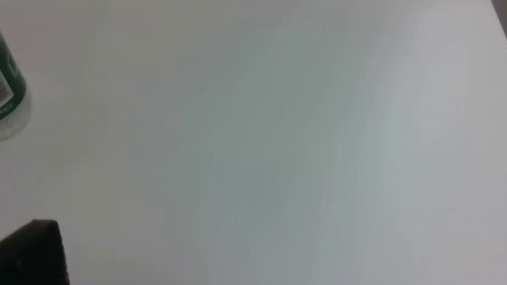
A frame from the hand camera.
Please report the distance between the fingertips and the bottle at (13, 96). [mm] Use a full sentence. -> The bottle at (13, 96) is located 341 mm from the end effector's fingertips.
